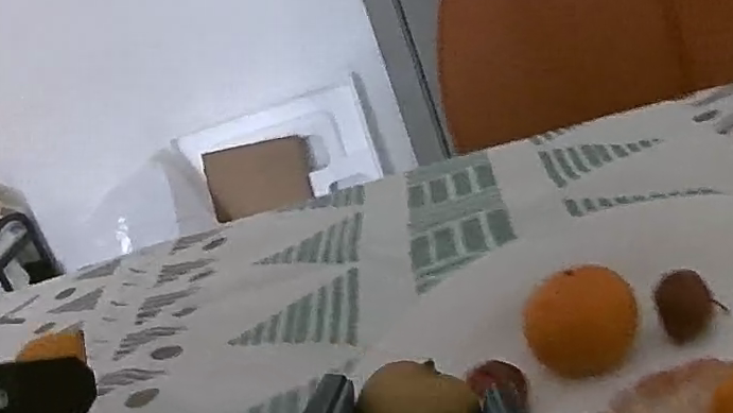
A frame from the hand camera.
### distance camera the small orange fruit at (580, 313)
around 27.5 cm

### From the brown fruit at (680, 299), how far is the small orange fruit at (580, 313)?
around 3.8 cm

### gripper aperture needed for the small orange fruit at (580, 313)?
around 4.2 cm

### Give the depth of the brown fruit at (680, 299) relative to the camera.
around 27.8 cm

